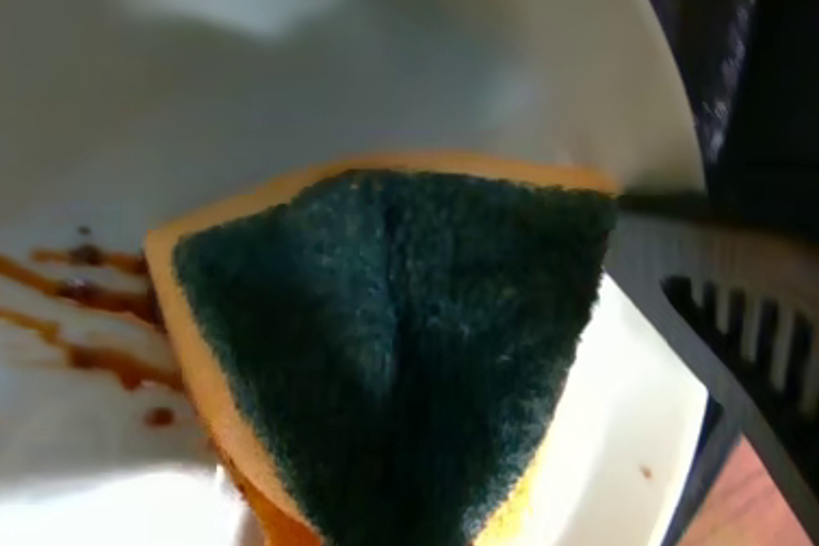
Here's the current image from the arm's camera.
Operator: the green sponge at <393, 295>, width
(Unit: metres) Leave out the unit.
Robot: 0.040
